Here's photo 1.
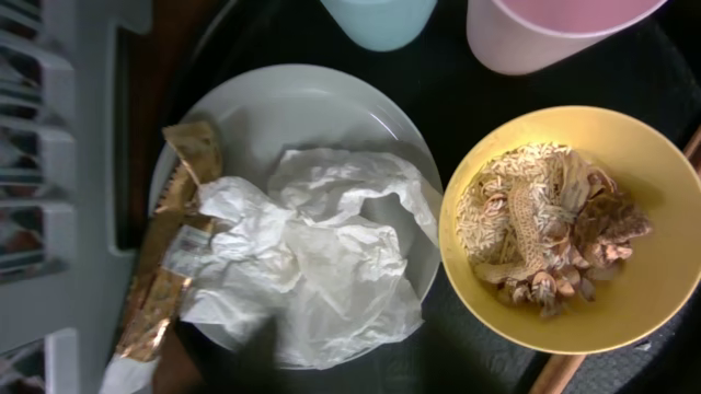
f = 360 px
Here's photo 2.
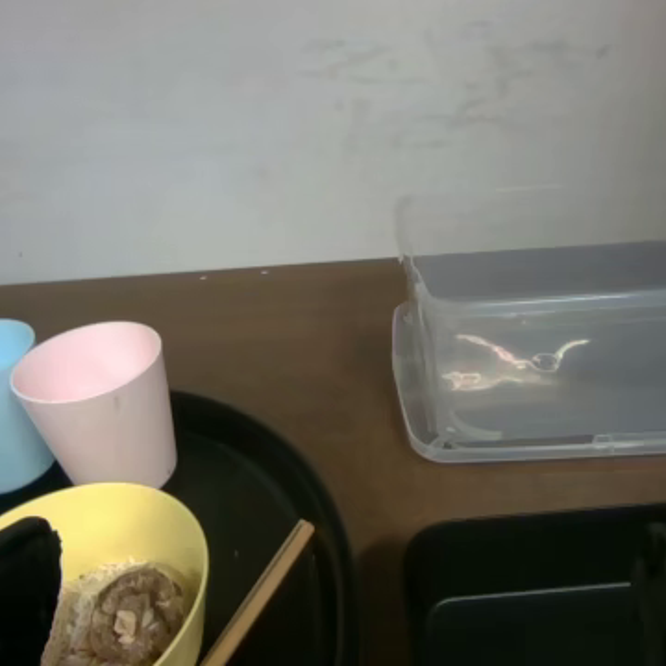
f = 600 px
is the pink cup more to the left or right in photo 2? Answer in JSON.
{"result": "left"}
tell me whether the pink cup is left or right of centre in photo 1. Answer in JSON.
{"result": "right"}
